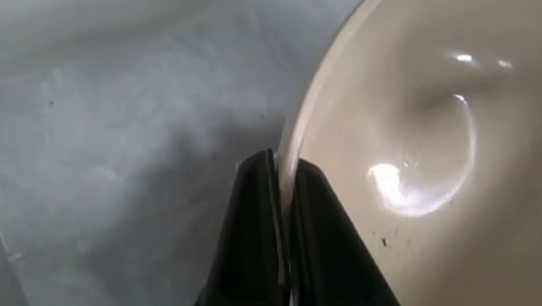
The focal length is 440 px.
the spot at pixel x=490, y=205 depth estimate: 171 mm
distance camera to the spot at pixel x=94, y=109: 583 mm
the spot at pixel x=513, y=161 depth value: 169 mm
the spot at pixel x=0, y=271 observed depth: 584 mm
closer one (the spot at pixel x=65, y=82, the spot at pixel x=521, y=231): The spot at pixel x=521, y=231
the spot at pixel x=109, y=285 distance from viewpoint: 630 mm
